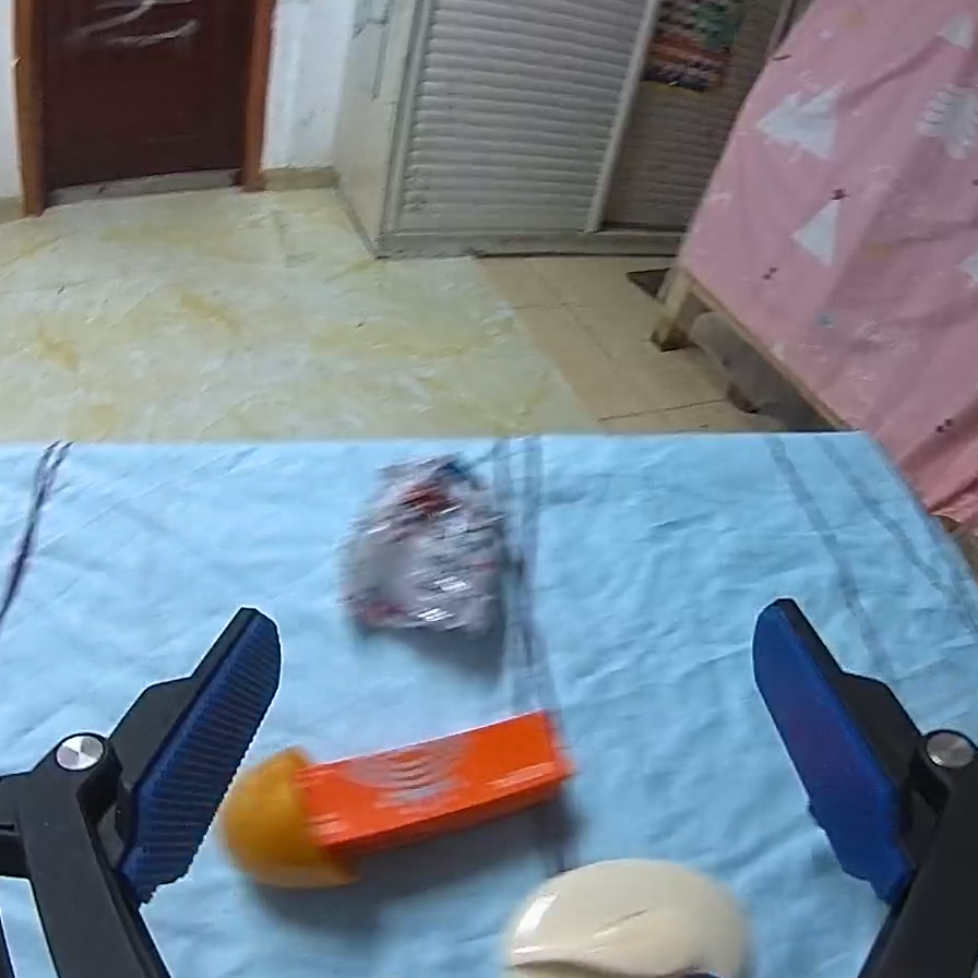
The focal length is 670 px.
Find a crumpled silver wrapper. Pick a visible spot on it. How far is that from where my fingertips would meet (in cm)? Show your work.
Where the fingertips would meet: at (510, 613), depth ≈ 13.1 cm
Crumpled silver wrapper: at (424, 552), depth ≈ 23.2 cm
Forward = object depth − fingertip depth = 23.2 − 13.1 = 10.1 cm
Right of the fingertips ≈ -3.0 cm
Down from the fingertips ≈ 0.5 cm
Straight-line distance = √(forward² + right² + down²) = √(10.1² + (-3.0)² + 0.5²) = 10.5 cm
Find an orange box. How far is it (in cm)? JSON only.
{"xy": [438, 787], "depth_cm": 16.8}
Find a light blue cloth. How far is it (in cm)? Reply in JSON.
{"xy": [72, 569], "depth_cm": 21.3}
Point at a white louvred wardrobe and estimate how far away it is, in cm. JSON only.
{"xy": [541, 23], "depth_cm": 165.2}
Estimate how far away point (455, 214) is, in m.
2.002
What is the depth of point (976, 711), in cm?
24.9
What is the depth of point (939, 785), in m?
0.061
